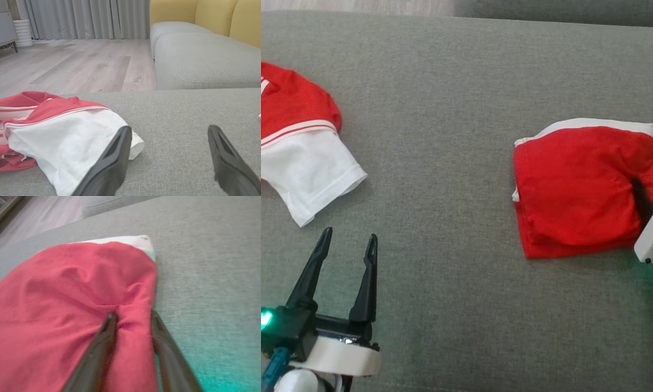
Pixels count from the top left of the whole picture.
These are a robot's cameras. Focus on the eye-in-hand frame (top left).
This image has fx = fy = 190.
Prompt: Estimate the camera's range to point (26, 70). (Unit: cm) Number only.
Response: 205.2

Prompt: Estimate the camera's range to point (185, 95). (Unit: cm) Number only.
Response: 39.2

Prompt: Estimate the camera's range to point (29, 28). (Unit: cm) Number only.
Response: 318.8

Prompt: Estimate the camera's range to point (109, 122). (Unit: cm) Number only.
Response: 24.2

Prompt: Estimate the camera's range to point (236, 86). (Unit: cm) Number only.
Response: 57.7

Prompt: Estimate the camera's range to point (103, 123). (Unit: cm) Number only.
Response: 23.9

